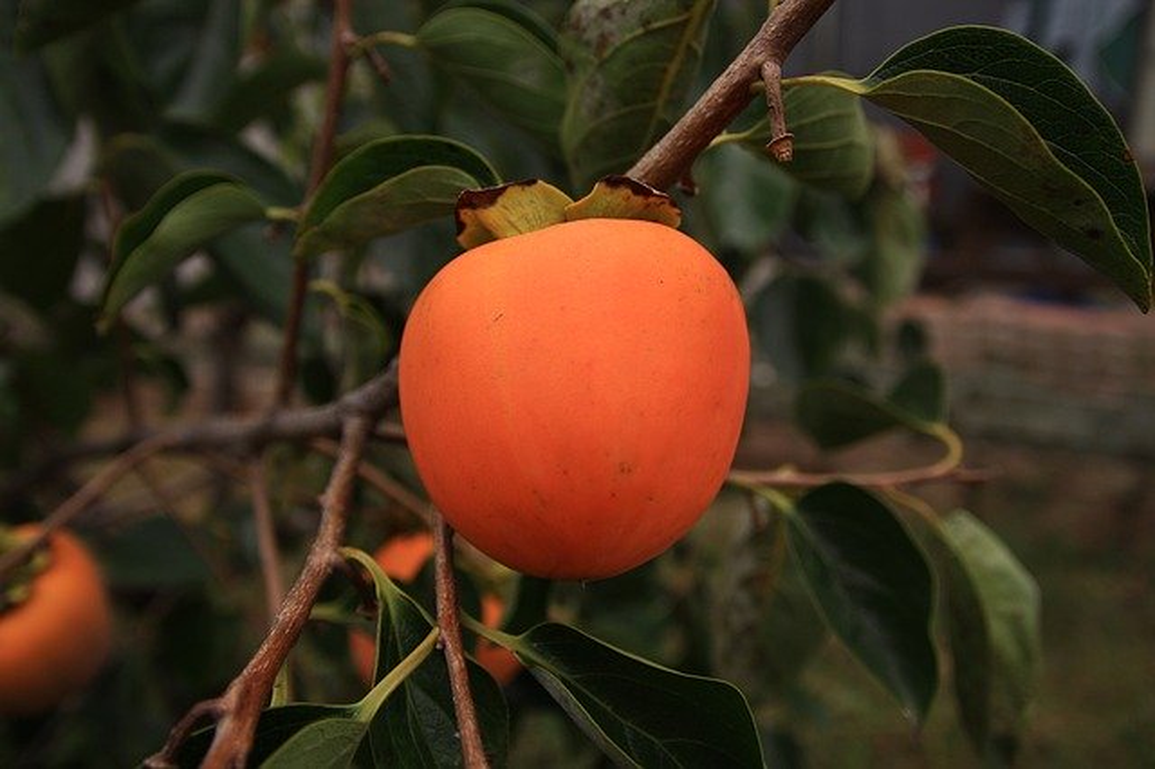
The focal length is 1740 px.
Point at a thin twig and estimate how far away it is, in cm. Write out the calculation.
Position in the image: (266, 538)
Edges: (257, 459), (275, 620)
Size in pixels = √((275 - 257)² + (620 - 459)²) = 162 px
Real size ≈ 4.4 cm
Distance = focal length · real size / size in pixels = 1740 · 4.4 / 162 = 47.3 cm
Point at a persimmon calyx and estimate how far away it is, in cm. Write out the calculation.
Position in the image: (554, 208)
Edges: (457, 215), (672, 199)
Size in pixels = √((672 - 457)² + (215 - 199)²) = 216 px
Real size ≈ 4.5 cm
Distance = focal length · real size / size in pixels = 1740 · 4.5 / 216 = 36.2 cm
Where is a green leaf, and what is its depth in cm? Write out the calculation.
Position in the image: (989, 634)
Edges: (973, 517), (1006, 762)
Size in pixels = √((1006 - 973)² + (762 - 517)²) = 247 px
Real size ≈ 7.2 cm
Distance = focal length · real size / size in pixels = 1740 · 7.2 / 247 = 50.7 cm
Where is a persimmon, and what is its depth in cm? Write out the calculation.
Position in the image: (576, 392)
Edges: (486, 551), (670, 230)
Size in pixels = √((670 - 486)² + (551 - 230)²) = 370 px
Real size ≈ 7.2 cm
Distance = focal length · real size / size in pixels = 1740 · 7.2 / 370 = 33.9 cm
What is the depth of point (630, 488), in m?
0.334
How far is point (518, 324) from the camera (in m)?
0.334
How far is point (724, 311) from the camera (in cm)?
34.9
